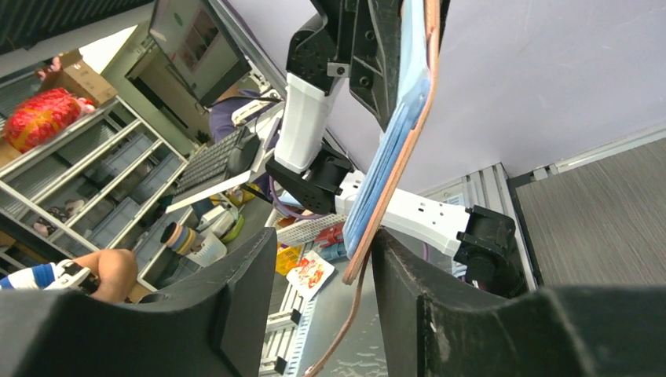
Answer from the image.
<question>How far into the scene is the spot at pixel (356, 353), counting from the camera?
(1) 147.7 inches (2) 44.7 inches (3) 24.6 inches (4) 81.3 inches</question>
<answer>(3) 24.6 inches</answer>
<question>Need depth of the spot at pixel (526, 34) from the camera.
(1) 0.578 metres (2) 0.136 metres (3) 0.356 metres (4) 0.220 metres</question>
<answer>(1) 0.578 metres</answer>
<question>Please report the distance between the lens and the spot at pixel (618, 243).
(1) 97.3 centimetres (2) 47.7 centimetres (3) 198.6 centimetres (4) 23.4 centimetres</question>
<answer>(2) 47.7 centimetres</answer>
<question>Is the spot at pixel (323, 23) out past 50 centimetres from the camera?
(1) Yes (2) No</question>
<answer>(2) No</answer>
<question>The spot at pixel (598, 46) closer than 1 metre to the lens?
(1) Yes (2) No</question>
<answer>(1) Yes</answer>
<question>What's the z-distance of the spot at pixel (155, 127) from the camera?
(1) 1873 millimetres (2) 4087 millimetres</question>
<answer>(2) 4087 millimetres</answer>
